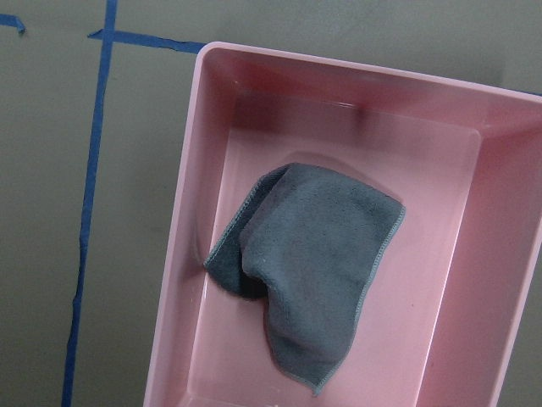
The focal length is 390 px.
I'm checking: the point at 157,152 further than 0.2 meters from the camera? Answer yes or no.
yes
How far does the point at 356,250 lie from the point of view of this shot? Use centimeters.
35.2 centimeters.
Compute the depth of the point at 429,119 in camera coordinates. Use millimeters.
The point at 429,119 sits about 349 millimeters away.
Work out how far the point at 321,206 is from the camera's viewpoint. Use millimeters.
I'd estimate 333 millimeters.
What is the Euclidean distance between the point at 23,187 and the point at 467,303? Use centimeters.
About 42.4 centimeters, straight-line.
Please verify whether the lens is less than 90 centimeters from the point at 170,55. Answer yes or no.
yes
